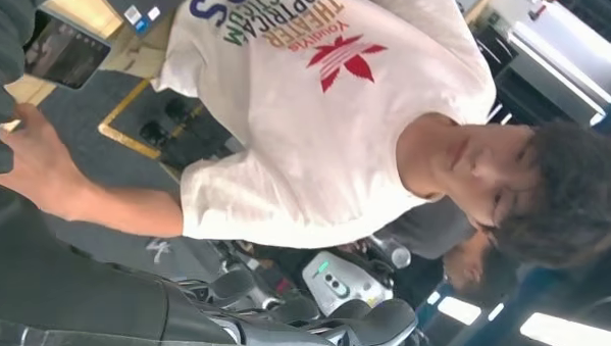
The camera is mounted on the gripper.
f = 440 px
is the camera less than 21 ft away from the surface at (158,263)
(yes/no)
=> Yes
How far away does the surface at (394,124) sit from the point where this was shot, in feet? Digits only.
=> 2.2
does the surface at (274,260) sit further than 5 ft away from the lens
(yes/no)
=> Yes
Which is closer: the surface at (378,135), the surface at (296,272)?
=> surface at (378,135)
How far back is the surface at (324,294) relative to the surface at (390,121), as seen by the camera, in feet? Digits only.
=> 4.1
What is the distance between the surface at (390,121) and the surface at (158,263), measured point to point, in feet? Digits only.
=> 11.2
